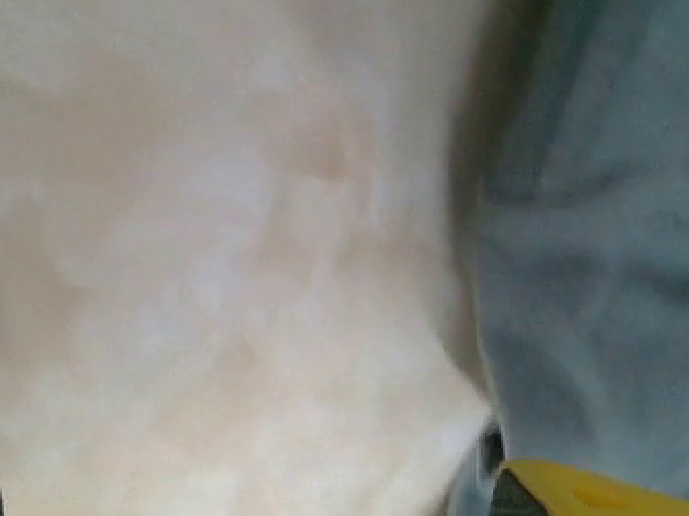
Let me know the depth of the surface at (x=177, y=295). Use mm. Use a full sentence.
The surface at (x=177, y=295) sits 120 mm from the camera.
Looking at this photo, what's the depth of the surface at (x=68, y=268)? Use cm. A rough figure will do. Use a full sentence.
The surface at (x=68, y=268) lies at roughly 11 cm from the camera.
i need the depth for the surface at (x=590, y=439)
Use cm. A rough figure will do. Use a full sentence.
Looking through the camera, the surface at (x=590, y=439) is about 18 cm away.
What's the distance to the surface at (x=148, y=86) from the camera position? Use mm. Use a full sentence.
The surface at (x=148, y=86) lies at roughly 102 mm from the camera.
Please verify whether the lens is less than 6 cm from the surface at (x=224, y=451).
no
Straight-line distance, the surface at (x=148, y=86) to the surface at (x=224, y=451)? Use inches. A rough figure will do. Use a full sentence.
From the surface at (x=148, y=86) to the surface at (x=224, y=451) it is 3 in.
